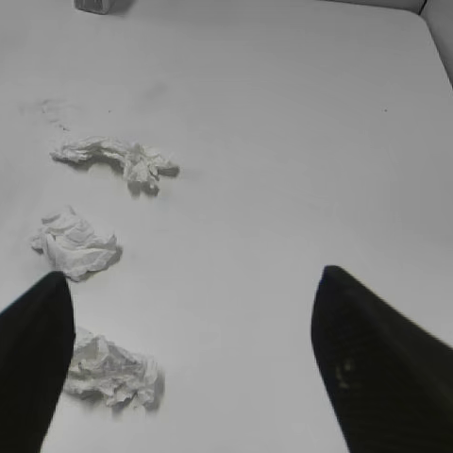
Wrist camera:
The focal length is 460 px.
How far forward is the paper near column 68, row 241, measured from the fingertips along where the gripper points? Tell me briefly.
Approximately 22.7 cm.
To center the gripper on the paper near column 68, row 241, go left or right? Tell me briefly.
From what I can see, left.
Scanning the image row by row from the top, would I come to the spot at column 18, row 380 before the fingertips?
No.
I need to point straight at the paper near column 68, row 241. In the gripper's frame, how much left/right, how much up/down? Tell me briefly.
Go 9.8 cm to the left and 10.2 cm down.
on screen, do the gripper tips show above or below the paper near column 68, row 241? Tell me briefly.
The gripper tips appear below the paper near column 68, row 241 in the frame.
